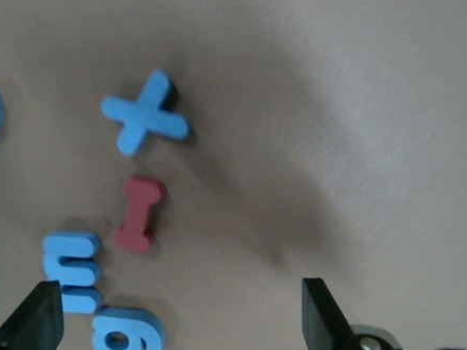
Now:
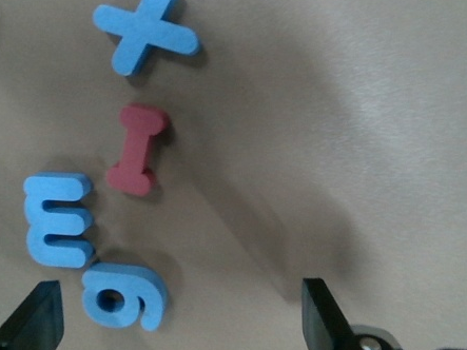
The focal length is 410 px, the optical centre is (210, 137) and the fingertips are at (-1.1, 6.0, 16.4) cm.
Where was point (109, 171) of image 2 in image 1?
[115, 231]
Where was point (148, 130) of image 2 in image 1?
[147, 199]
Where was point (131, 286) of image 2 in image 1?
[134, 328]
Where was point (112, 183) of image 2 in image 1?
[117, 242]
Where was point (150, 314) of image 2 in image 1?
out of view
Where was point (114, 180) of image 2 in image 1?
[119, 240]
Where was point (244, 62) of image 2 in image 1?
[227, 139]
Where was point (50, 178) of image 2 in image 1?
[64, 238]
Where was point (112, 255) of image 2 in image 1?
[117, 301]
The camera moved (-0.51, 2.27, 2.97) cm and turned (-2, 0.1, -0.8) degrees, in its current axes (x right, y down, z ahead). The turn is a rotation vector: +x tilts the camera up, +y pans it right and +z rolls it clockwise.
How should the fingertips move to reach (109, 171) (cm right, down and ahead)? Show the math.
Match in image 1: (115, 231)
Lens distortion: small
Corrected for the turn = (115, 231) rotated by (2, -0.1, 0.8) degrees = (114, 215)
Parallax in y = 215 - 171 = 44 px
Pixels from centre = 215 - 137 = 78 px
Depth = (focal length * move down - pixels from centre * move ahead) / parallax = (410 * 2.27 - 78 * 2.97) / 44 = (930.7 - 231.66) / 44 = 699.04 / 44 = 15.9 cm
Right of the camera = (x - centre x) * depth / focal length = (109 - 210) * 15.9 / 410 = -3.9 cm
Down from the camera = (y - centre y) * depth / focal length = (171 - 137) * 15.9 / 410 = 1.3 cm
From the fingertips = (right, down, depth) - fingertips = (-3.9, 1.3, 15.9) - (-1.1, 6.0, 16.4) = (-2.8, -4.7, -0.5) cm
If I closed now, would that point be between the fingertips? no
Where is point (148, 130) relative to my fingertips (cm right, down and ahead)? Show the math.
Match in image 1: (147, 199)
Lens distortion: small
Corrected for the turn = (147, 199) rotated by (2, -0.1, 0.8) degrees = (146, 184)
Parallax in y = 184 - 130 = 54 px
Pixels from centre = 184 - 137 = 47 px
Depth = (focal length * move down - pixels from centre * move ahead) / parallax = (410 * 2.27 - 47 * 2.97) / 54 = (930.7 - 139.59) / 54 = 791.11 / 54 = 14.7 cm
Right of the camera = (x - centre x) * depth / focal length = (148 - 210) * 14.7 / 410 = -2.2 cm
Down from the camera = (y - centre y) * depth / focal length = (130 - 137) * 14.7 / 410 = -0.3 cm
From the fingertips = (right, down, depth) - fingertips = (-2.2, -0.3, 14.7) - (-1.1, 6.0, 16.4) = (-1.1, -6.3, -1.7) cm
If I closed now, would that point be between the fingertips? no
